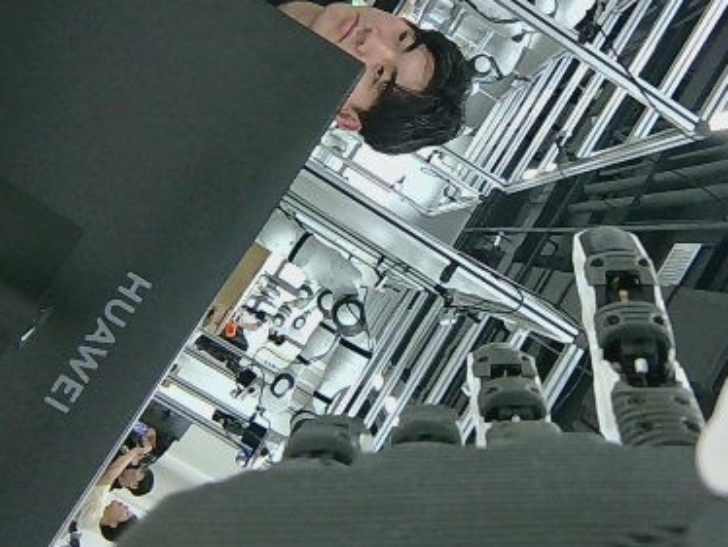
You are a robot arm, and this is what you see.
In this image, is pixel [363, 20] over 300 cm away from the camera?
Nope.
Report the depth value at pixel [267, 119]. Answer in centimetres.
Estimated at 64.5 cm.
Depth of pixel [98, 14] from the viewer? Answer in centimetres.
That's 65.0 cm.
